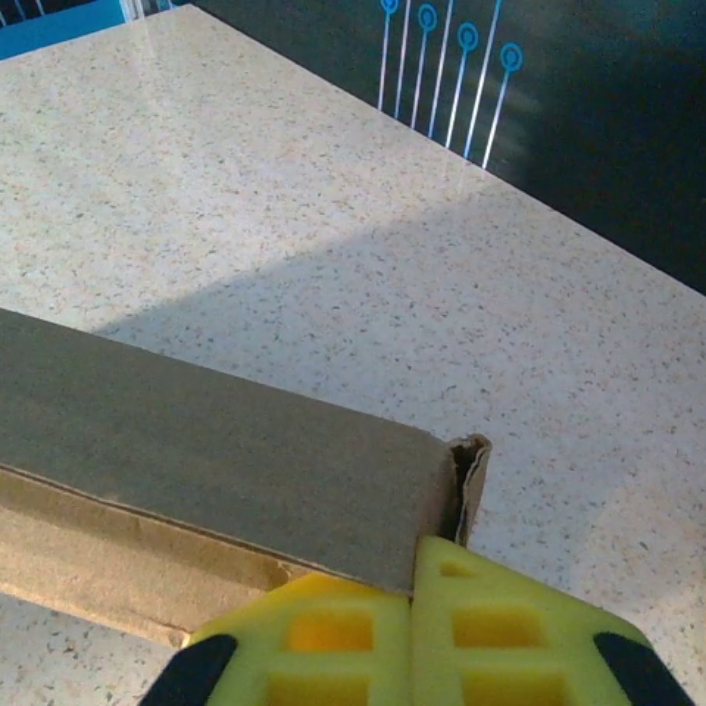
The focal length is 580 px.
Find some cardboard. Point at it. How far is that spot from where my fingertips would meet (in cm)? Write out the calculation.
Where the fingertips would meet: at (412, 572), depth ≈ 9.3 cm
Cardboard: at (122, 486), depth ≈ 8.9 cm
Forward = object depth - fingertip depth = 8.9 - 9.3 = -0.4 cm
Right of the fingertips ≈ -4.5 cm
Down from the fingertips ≈ -1.5 cm
Total distance = √(forward² + right² + down²) = √((-0.4)² + (-4.5)² + (-1.5)²) = 4.8 cm
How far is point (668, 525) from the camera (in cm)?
28.1
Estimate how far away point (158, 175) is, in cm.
40.9
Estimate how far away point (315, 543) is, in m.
0.082
